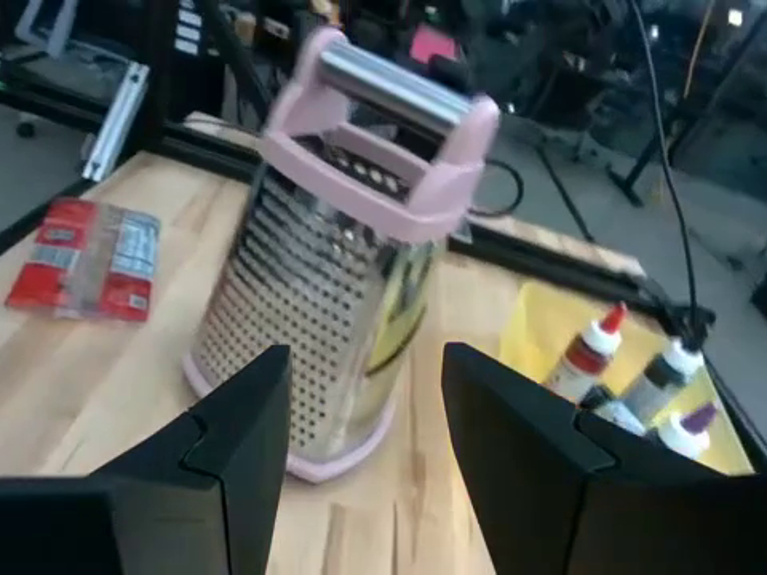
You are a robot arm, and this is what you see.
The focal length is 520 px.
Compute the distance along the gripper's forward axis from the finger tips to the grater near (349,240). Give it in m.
0.167 m.

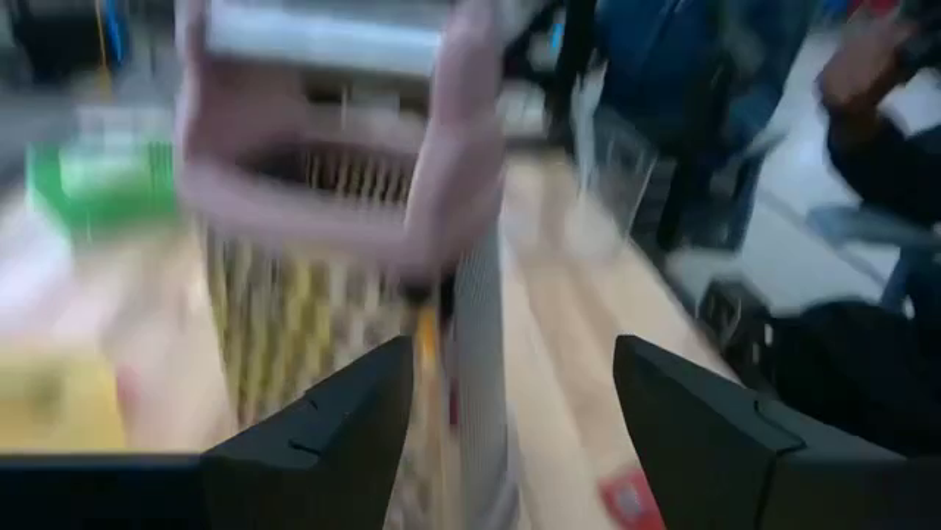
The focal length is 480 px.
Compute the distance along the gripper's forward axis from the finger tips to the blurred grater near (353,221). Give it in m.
0.043 m.

